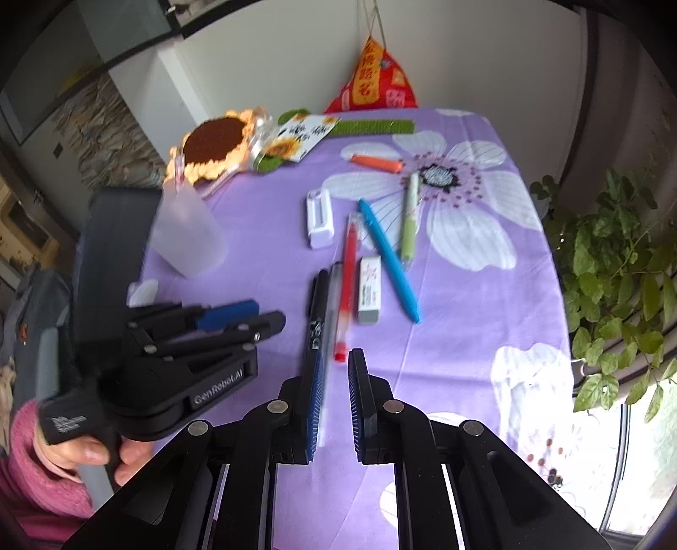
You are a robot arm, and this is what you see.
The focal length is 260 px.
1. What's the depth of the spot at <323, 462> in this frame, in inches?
6 in
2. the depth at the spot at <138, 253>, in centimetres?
7 cm
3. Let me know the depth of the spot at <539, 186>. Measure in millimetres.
410 mm
